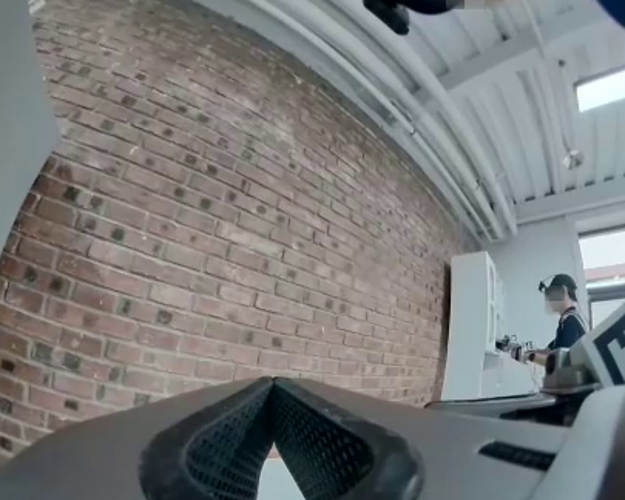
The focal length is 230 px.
<question>Which object has the greater depth, pixel 190,277 or pixel 131,253?</question>
<answer>pixel 190,277</answer>
<question>is pixel 244,352 behind pixel 369,284 depth-wise
True or false?</question>
<answer>False</answer>
<question>If I drew a straight line from pixel 201,136 to pixel 131,253, how long would it be? (Unit: cm) Leave out the unit.</question>
<answer>43.7</answer>
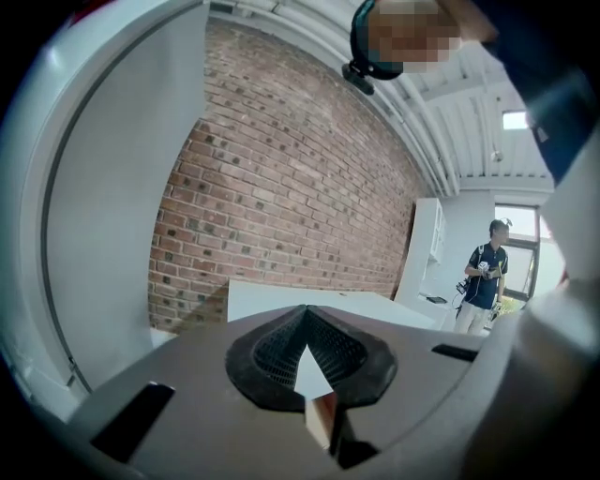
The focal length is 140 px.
<question>Which object has the greater depth, pixel 381,130 or the desk at 309,298?</question>
<answer>pixel 381,130</answer>
<question>is pixel 206,143 behind pixel 330,160 depth-wise
True or false?</question>
<answer>False</answer>
<question>If I drew a straight line from the desk at 309,298 to pixel 421,322, how long would it be? (Unit: cm) Leave out the unit.</question>
<answer>73.9</answer>
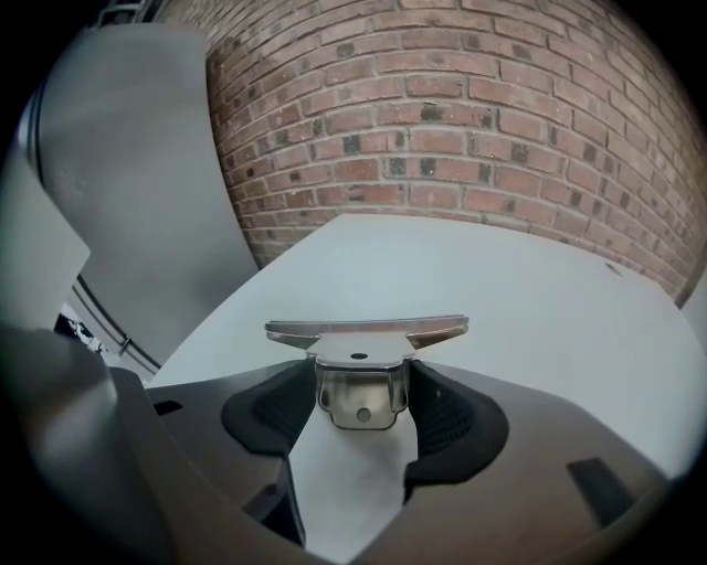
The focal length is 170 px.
<question>Which object has the greater depth, pixel 370,309 or pixel 431,247?</question>
<answer>pixel 431,247</answer>
<question>is pixel 368,273 behind pixel 451,310 depth-wise
True or false?</question>
<answer>True</answer>
<question>If I drew a straight line from pixel 431,247 to pixel 481,212, how long would it be? (Unit: cm) Leave out the unit.</question>
<answer>19.8</answer>
